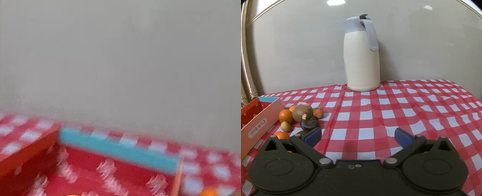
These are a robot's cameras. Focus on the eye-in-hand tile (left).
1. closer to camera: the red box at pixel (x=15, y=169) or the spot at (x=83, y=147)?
the red box at pixel (x=15, y=169)
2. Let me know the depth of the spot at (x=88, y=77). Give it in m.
0.576 m
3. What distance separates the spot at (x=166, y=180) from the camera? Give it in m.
0.325 m
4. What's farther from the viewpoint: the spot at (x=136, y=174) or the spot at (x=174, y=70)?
the spot at (x=174, y=70)
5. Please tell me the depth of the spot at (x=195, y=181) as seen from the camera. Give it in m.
0.385 m
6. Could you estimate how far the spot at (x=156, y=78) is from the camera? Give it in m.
0.558 m
